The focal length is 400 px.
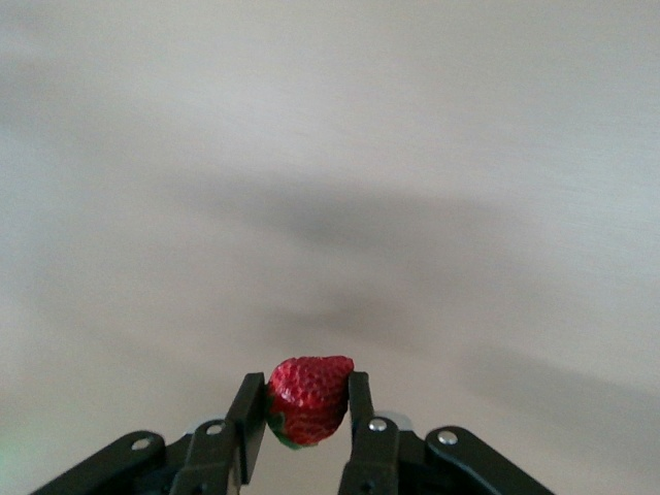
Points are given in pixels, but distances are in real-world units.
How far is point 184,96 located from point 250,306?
6.55 inches

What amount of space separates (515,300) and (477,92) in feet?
0.398

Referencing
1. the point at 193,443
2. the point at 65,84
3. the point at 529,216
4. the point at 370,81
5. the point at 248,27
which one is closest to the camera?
the point at 193,443

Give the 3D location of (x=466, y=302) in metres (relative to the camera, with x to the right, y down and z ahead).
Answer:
(0.081, 0.032, 0.240)

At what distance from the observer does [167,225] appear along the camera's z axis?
32.0 centimetres

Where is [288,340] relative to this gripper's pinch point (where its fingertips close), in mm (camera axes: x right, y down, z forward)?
(-21, 7, 125)

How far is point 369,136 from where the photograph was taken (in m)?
0.251

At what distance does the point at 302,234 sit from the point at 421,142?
9.8 centimetres

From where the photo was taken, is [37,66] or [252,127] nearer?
[252,127]

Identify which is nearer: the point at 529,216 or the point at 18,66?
the point at 529,216

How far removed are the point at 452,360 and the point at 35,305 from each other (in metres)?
0.396

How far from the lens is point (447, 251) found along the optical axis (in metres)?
0.241

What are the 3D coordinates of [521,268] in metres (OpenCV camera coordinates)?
(0.108, 0.011, 0.227)

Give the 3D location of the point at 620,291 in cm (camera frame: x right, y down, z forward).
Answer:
(15.3, 2.2, 21.0)

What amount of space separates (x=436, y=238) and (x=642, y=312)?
11.3 cm

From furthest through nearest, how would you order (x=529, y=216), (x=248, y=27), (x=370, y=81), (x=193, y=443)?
1. (x=248, y=27)
2. (x=370, y=81)
3. (x=529, y=216)
4. (x=193, y=443)

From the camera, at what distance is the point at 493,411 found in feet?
0.792

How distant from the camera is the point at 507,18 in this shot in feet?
0.707

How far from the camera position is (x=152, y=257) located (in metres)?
0.329

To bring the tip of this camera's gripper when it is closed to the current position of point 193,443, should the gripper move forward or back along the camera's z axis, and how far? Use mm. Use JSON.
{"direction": "back", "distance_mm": 54}

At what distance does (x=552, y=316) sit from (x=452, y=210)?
0.268ft

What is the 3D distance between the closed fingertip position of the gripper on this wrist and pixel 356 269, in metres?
0.113

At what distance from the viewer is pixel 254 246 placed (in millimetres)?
291

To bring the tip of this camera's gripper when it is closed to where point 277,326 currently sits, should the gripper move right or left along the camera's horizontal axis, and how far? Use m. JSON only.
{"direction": "left", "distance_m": 0.029}

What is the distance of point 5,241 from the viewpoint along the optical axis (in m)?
0.400

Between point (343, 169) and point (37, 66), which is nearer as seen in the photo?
point (343, 169)

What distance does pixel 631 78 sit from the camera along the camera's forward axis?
0.651 ft
